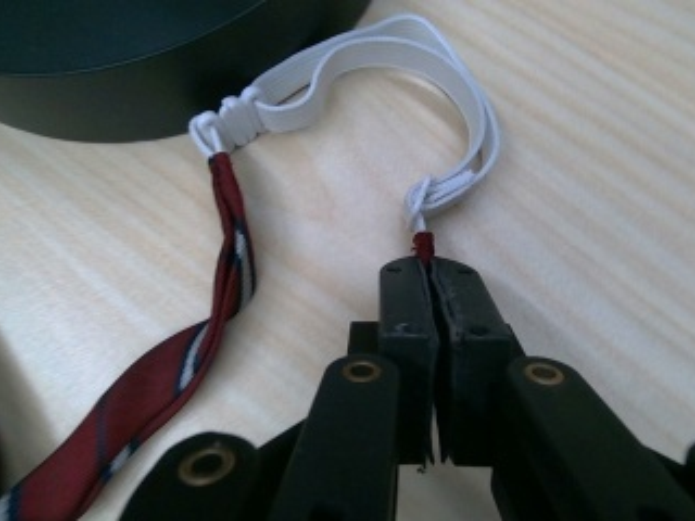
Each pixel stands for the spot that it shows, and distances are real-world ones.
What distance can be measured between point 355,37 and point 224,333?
83mm

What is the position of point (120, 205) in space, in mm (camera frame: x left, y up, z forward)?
(59, 14, 126)

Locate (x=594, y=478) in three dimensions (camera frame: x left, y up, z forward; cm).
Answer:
(-2.6, -2.3, 4.8)

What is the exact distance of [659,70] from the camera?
0.128 metres

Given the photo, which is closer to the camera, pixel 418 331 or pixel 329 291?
pixel 418 331

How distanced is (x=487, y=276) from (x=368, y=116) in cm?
5.4

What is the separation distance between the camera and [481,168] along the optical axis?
0.398ft

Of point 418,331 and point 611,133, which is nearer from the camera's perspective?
point 418,331

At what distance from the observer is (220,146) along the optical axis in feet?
0.399

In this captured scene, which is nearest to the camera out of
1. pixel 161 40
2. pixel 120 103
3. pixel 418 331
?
pixel 418 331

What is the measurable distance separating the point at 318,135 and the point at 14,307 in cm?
8.7

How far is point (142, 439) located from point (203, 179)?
65 mm

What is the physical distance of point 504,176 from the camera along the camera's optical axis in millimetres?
122

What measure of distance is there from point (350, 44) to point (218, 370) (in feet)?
0.294

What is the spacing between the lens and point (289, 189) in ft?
0.409

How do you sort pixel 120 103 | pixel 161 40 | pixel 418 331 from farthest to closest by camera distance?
1. pixel 161 40
2. pixel 120 103
3. pixel 418 331

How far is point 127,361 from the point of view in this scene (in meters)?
0.117

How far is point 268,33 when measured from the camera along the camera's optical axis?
112 millimetres

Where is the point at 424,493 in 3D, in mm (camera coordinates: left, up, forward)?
(-17, -52, 104)

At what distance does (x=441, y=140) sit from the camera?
0.412 feet

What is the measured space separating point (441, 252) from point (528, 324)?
0.028 metres

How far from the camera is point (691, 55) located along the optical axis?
12.8 cm

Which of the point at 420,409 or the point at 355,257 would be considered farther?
the point at 355,257
